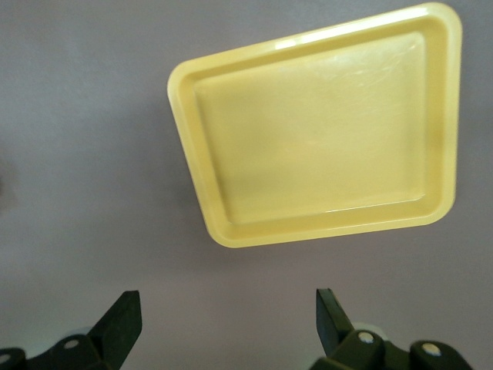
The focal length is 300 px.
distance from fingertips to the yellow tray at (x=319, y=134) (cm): 28
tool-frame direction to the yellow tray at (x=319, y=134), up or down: up
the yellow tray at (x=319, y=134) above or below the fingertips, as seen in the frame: above
